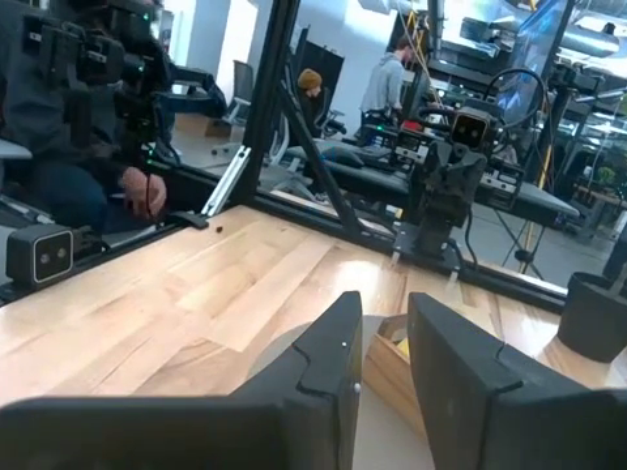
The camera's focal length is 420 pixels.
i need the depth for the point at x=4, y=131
Approx. 1.307 metres.
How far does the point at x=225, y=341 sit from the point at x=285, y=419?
Approx. 0.394 metres.
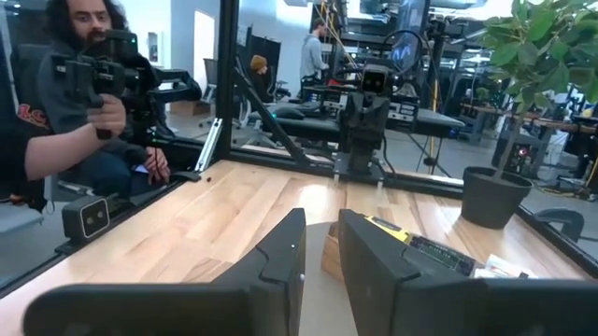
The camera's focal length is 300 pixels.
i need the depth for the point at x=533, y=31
Approx. 0.473 metres.
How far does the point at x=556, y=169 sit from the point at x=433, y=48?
Approx. 3.940 metres.
